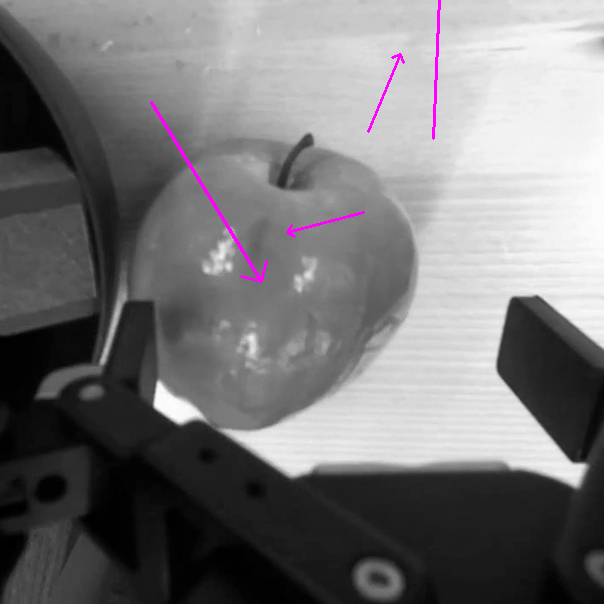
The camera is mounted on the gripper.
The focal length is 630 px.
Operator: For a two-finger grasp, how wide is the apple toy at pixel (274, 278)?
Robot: The apple toy at pixel (274, 278): about 8.1 centimetres.
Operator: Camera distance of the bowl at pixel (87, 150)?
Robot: Depth: 18.7 centimetres.
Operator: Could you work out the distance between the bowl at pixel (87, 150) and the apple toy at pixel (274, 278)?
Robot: Best guess: 6.9 centimetres.
